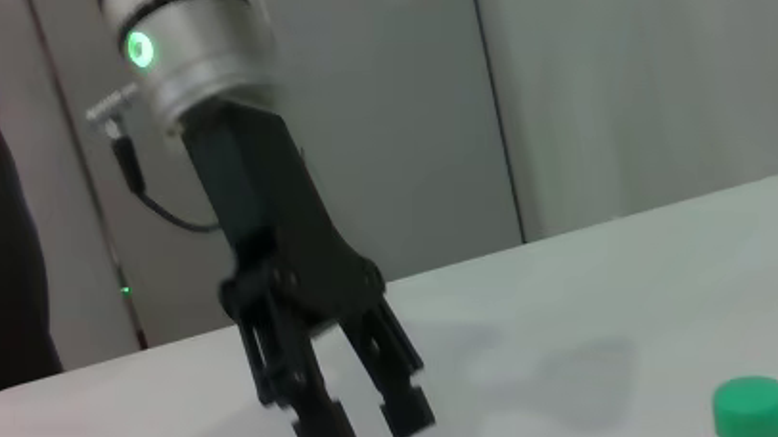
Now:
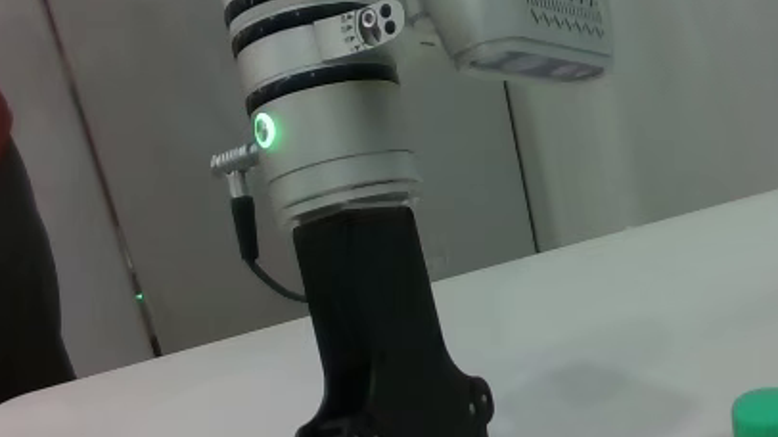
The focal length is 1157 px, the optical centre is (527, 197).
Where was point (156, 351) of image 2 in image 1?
[142, 345]
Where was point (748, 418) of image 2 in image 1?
[727, 406]
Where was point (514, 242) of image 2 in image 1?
[499, 237]
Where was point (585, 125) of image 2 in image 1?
[570, 117]
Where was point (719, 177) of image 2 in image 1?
[704, 168]
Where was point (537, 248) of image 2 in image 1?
[523, 240]
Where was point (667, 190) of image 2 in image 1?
[653, 182]
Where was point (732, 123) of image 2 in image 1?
[717, 115]
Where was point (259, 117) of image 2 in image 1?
moved
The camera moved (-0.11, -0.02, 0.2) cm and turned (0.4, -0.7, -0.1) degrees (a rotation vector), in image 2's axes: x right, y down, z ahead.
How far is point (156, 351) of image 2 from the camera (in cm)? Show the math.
In image 1: (142, 345)
Lens distortion: small
With the camera's turn undone = (142, 345) rotated by (-0.4, 0.7, 0.1) degrees = (157, 352)
Shift in x = 157 - 156 = 1 px, too small to triangulate
Depth: about 195.4 cm
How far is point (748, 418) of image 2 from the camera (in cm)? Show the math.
In image 1: (727, 406)
Lens distortion: small
With the camera's turn undone = (727, 406) rotated by (-0.4, 0.7, 0.1) degrees = (741, 415)
Shift in x = 741 - 748 = -7 px, too small to triangulate
Depth: about 32.8 cm
